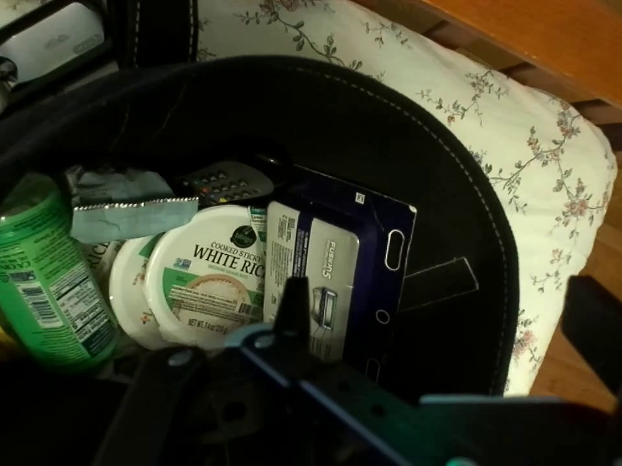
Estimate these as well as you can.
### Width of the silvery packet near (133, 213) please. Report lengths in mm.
~54 mm

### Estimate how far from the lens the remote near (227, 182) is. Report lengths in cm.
~36.5 cm

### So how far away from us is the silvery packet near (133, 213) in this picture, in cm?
~34.4 cm

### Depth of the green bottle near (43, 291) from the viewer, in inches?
~13.1 in

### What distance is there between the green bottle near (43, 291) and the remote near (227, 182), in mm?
~148 mm

